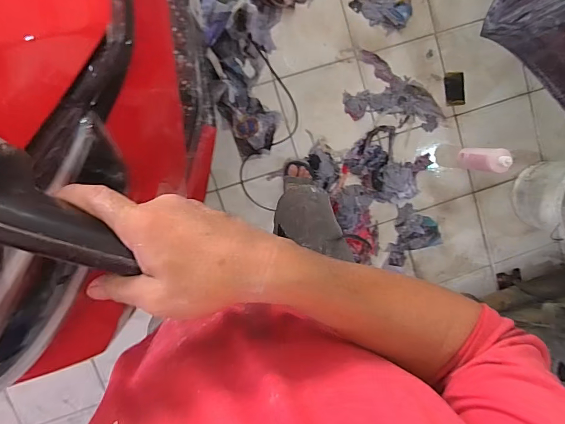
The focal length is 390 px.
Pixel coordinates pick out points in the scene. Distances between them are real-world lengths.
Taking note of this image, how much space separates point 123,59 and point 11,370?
42.6 cm

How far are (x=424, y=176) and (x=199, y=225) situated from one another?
4.052ft

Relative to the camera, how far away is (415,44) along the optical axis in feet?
4.25

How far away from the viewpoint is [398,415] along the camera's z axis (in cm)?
24.3

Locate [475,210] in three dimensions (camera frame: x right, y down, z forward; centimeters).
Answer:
(73.0, -0.8, 140.3)

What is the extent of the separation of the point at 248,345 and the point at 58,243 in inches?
6.18

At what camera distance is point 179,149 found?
746 mm

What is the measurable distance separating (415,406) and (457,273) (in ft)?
4.34

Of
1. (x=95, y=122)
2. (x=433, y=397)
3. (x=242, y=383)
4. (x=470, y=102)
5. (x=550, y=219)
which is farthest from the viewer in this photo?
(x=470, y=102)

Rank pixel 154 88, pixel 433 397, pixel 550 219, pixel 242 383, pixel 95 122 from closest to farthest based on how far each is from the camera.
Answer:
1. pixel 433 397
2. pixel 242 383
3. pixel 95 122
4. pixel 154 88
5. pixel 550 219

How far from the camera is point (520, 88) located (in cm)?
130.4

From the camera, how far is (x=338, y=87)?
1317mm

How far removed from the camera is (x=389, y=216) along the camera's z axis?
137.7cm

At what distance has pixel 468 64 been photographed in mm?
1286

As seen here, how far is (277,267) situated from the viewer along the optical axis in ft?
0.88

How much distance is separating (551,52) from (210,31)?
0.89 meters

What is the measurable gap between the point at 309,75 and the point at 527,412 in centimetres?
121.6

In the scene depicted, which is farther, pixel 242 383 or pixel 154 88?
pixel 154 88

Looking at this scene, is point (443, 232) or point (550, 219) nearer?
point (550, 219)

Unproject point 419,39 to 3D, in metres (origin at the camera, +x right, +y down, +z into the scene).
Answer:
(0.481, -0.602, 1.290)

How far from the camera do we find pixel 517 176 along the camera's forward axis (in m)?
1.38

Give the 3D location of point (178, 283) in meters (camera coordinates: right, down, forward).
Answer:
(-0.066, 0.046, 0.265)

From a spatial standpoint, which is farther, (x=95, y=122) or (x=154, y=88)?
(x=154, y=88)
